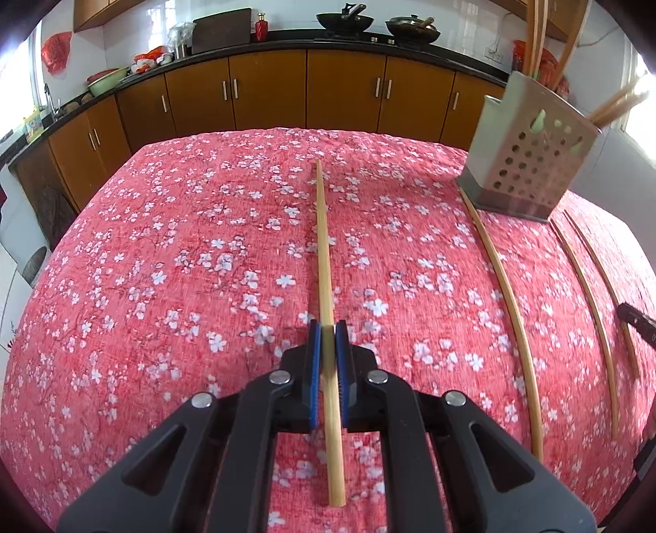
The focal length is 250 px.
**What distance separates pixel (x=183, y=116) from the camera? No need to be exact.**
1.03 metres.

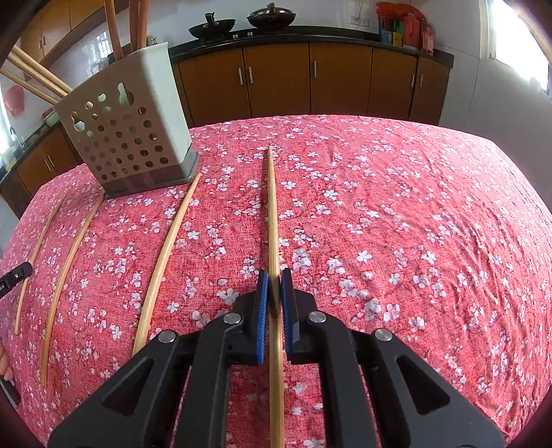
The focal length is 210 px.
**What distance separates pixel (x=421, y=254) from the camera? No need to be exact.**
0.13 metres.

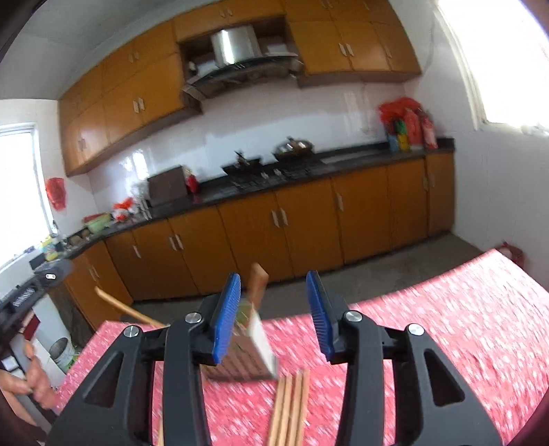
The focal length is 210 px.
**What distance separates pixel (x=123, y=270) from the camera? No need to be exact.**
1.51 metres.

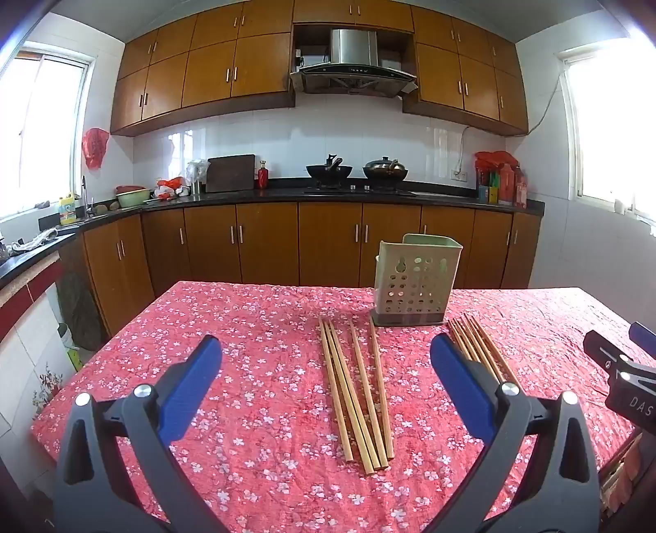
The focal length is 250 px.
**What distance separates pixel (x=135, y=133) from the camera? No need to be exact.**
1.56 metres.

